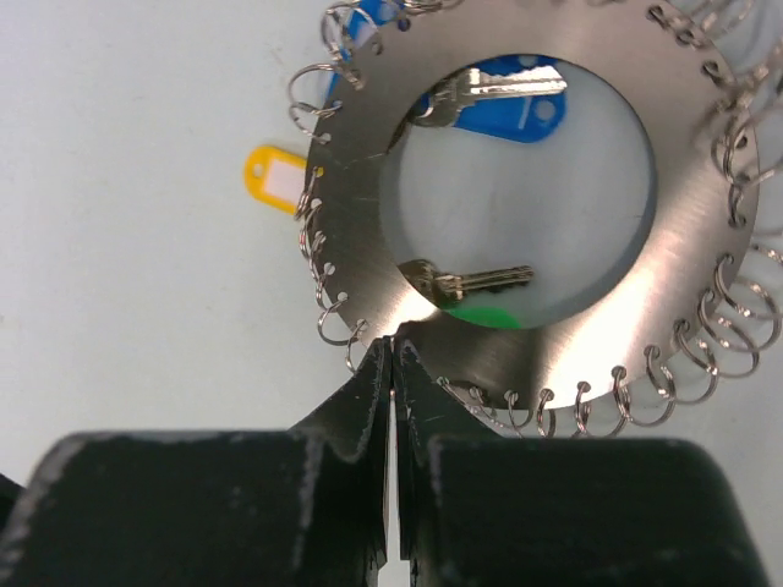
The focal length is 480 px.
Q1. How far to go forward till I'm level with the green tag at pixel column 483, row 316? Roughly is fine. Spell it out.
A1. Two centimetres

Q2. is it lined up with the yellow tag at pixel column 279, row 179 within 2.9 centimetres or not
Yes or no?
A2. No

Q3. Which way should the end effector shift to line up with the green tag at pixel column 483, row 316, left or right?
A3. Right

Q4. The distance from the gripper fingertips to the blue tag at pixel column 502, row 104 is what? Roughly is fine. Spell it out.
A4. Nine centimetres

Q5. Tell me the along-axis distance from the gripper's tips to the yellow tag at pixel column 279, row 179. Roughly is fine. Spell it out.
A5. Eight centimetres

